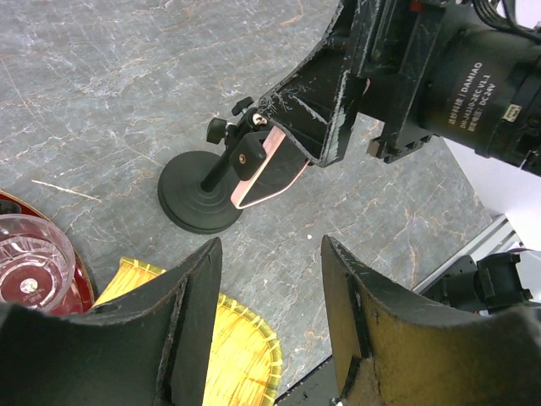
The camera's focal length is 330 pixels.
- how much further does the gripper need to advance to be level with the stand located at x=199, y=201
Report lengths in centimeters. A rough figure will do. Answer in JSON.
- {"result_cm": 18}
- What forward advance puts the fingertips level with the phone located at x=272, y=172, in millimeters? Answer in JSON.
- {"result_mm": 123}
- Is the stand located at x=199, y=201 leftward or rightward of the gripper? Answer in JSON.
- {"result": "left"}
